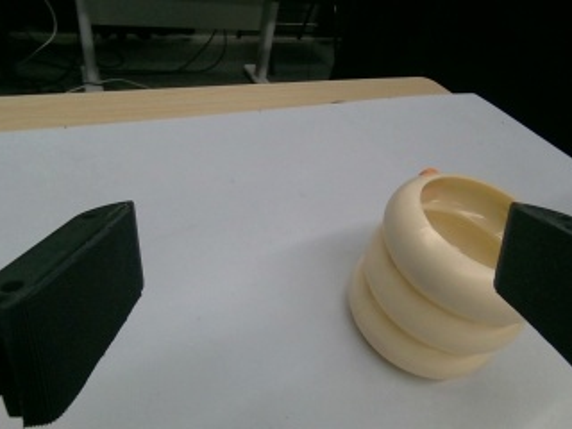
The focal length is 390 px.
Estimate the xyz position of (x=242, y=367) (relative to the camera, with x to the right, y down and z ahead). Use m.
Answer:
(-0.026, 0.091, 0.229)

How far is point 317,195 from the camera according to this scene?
0.358 meters

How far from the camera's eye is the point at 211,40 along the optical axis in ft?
6.817

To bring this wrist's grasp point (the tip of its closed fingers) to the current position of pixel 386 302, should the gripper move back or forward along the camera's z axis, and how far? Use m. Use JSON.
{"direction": "forward", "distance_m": 0.111}

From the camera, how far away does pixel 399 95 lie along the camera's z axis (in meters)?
0.608

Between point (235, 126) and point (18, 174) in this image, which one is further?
point (235, 126)

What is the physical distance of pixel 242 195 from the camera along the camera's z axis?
33.8 cm

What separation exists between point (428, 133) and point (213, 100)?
0.903ft

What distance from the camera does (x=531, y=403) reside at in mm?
248

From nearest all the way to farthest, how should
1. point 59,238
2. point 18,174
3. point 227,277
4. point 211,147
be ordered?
point 59,238 < point 227,277 < point 18,174 < point 211,147

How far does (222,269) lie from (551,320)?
223 millimetres

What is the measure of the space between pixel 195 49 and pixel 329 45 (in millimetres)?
884

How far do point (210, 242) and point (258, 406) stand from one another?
12.4 centimetres

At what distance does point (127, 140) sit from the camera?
36.2cm

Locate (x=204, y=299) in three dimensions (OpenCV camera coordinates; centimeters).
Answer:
(-5.4, 5.6, 25.7)

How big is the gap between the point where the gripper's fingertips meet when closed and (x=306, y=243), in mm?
200

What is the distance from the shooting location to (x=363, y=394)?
0.232 metres

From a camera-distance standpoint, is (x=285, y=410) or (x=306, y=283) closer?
(x=285, y=410)

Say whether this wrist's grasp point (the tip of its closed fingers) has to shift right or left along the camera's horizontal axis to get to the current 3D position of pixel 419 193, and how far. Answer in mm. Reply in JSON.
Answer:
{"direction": "right", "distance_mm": 64}

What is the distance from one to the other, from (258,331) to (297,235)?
9.4 cm

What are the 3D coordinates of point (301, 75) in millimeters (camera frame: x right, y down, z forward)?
(79, -721, 2008)

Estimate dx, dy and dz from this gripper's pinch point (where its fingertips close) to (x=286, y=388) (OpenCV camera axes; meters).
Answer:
(-0.012, 0.095, 0.113)

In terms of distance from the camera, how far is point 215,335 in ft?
0.789

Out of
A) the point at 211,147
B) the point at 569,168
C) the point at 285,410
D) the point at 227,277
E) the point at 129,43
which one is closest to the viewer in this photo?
the point at 285,410

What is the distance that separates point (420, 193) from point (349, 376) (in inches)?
4.70

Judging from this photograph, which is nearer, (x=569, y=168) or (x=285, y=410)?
(x=285, y=410)

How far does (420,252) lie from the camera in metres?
0.197
